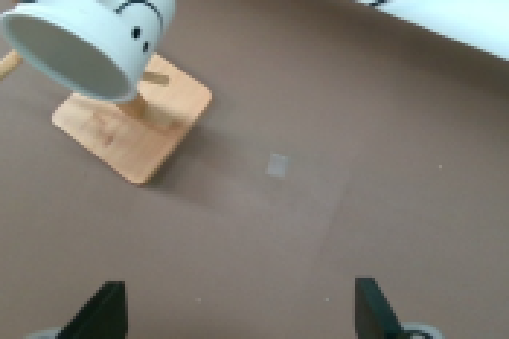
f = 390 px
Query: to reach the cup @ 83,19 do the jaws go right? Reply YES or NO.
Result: NO
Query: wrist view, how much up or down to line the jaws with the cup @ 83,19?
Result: Up by 131 millimeters
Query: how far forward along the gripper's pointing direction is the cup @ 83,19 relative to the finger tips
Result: ~83 millimeters
